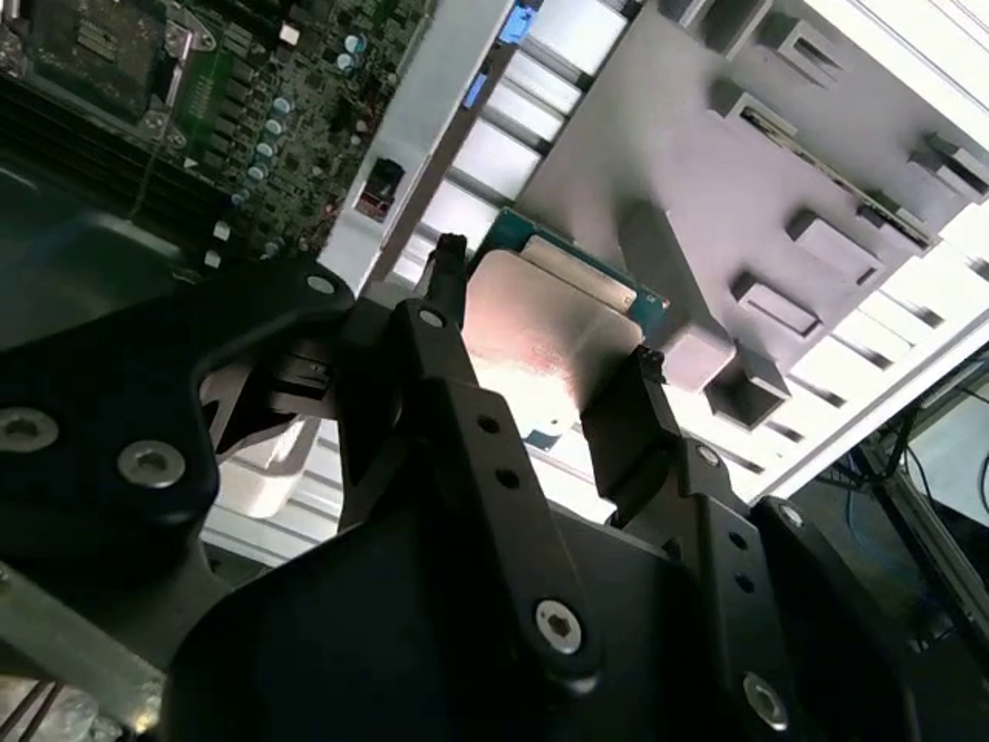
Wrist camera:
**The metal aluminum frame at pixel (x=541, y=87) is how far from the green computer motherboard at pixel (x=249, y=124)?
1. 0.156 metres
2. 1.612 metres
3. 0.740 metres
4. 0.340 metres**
1. 0.156 metres

